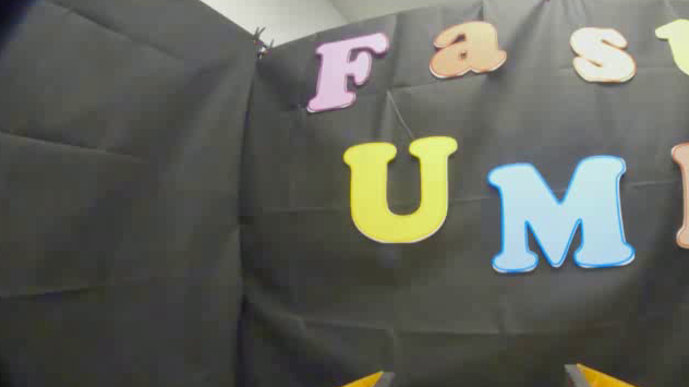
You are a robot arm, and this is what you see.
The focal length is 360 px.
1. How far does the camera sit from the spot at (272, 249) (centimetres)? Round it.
122
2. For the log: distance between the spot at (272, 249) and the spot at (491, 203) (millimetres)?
767
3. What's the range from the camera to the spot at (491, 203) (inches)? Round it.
36
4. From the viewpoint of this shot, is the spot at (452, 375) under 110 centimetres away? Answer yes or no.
Yes
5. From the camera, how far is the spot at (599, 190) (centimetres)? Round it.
76
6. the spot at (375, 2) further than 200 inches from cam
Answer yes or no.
No
